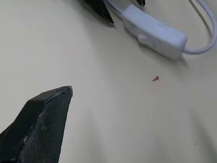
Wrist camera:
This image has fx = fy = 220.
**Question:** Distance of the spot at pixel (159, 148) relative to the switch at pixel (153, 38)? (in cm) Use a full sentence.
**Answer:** The spot at pixel (159, 148) lies at a distance from the switch at pixel (153, 38) of about 8.6 cm.

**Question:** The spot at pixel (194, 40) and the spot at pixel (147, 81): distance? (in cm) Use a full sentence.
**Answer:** From the spot at pixel (194, 40) to the spot at pixel (147, 81) it is 6.5 cm.

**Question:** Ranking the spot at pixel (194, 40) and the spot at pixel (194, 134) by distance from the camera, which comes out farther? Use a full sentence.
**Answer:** Between the spot at pixel (194, 40) and the spot at pixel (194, 134), the greater distance from the camera belongs to the spot at pixel (194, 40).

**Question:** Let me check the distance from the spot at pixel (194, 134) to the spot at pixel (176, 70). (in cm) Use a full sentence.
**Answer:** The direct distance between the spot at pixel (194, 134) and the spot at pixel (176, 70) works out to 5.5 cm.

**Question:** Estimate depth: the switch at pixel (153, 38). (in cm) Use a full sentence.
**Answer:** The distance between the lens and the switch at pixel (153, 38) is 17.8 cm.

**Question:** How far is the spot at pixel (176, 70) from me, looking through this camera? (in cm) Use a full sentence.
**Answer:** The spot at pixel (176, 70) is at a depth of 18.8 cm.

